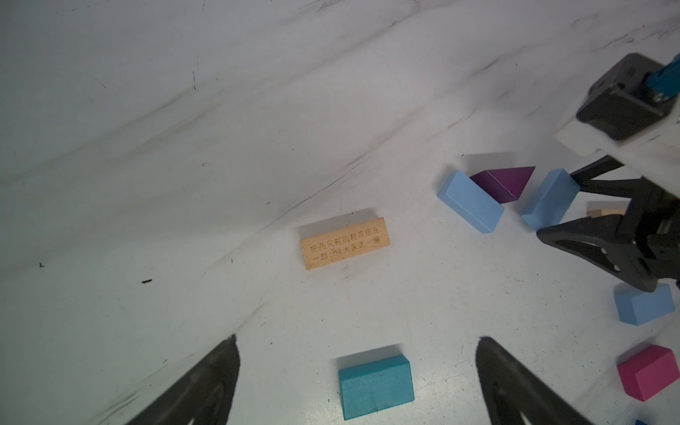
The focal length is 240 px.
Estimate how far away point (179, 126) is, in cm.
19.6
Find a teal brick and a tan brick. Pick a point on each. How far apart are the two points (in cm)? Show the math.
Teal brick: pixel (375, 386), depth ≈ 19.2 cm
Tan brick: pixel (345, 243), depth ≈ 20.0 cm
Offset across the image ≈ 10.9 cm
Depth offset = 20.0 - 19.2 = 0.8 cm
Straight-line distance = √(offset across the image² + depth offset²) = √(10.9² + 0.8²) = 10.9 cm
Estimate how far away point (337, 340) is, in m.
0.203
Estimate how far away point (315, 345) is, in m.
0.199
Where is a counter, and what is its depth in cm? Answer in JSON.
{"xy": [147, 183], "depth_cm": 18.7}
